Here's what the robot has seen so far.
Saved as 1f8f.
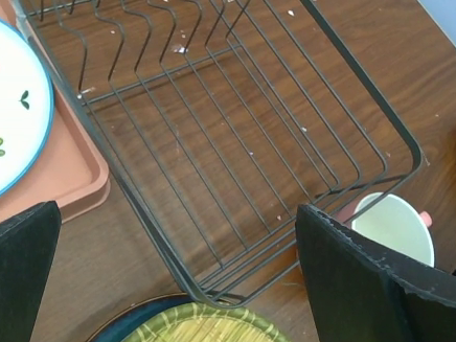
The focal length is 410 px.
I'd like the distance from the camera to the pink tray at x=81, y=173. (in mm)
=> roughly 347 mm
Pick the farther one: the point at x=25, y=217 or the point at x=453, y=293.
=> the point at x=25, y=217
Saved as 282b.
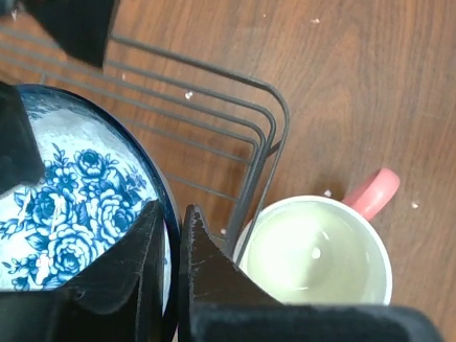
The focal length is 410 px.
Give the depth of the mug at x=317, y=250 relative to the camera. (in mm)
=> roughly 294 mm
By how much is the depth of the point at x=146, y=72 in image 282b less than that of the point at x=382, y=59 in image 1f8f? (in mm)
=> 246 mm
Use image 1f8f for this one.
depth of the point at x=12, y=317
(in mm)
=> roughly 109 mm
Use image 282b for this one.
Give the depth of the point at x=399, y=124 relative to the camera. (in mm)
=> roughly 324 mm
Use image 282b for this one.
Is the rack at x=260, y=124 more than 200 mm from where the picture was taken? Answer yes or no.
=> yes
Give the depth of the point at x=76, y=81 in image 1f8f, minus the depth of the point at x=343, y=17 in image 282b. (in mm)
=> 57 mm
